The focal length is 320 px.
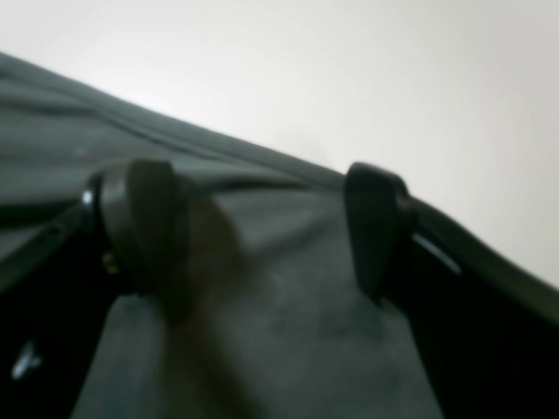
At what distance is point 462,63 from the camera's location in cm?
11.6

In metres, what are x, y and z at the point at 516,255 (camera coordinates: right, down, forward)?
(0.075, 0.015, 0.106)

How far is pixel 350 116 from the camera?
0.375 ft

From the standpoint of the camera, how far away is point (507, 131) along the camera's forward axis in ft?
0.368

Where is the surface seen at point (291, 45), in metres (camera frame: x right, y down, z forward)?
(0.004, -0.061, 0.120)

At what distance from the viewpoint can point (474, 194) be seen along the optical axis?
4.28 inches

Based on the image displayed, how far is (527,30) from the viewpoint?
0.388 feet

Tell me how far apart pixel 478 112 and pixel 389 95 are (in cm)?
3.0

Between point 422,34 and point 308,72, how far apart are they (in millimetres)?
43

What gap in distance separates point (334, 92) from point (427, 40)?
0.038 meters

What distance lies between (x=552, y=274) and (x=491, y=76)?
6.9 cm

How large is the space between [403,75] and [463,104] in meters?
0.023

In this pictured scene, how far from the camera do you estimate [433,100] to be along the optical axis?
114 millimetres

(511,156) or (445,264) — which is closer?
(445,264)

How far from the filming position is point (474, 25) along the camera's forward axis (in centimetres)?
11.9

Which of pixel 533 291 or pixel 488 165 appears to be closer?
pixel 533 291

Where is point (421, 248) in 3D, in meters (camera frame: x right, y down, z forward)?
(0.031, 0.009, 0.072)

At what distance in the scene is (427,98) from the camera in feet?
0.375

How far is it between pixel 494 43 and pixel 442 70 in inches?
0.83

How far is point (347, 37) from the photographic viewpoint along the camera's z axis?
0.389 feet

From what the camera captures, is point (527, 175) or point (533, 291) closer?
point (533, 291)
